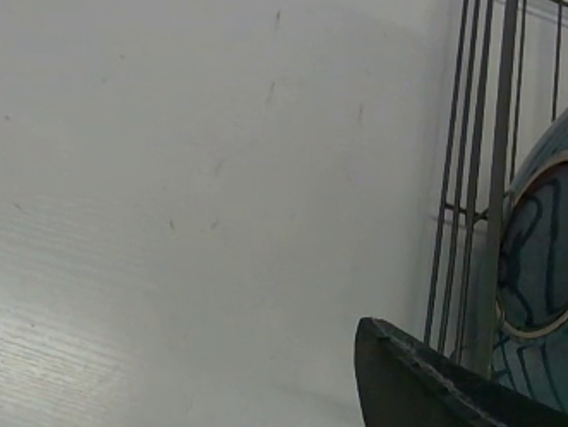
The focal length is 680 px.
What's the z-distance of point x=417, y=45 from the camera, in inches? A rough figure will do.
20 inches

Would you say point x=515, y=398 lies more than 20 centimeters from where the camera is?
Nope

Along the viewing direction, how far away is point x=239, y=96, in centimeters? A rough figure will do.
44 centimeters

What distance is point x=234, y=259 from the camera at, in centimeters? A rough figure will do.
41 centimeters

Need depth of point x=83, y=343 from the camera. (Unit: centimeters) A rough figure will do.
36 centimeters

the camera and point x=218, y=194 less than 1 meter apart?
Yep

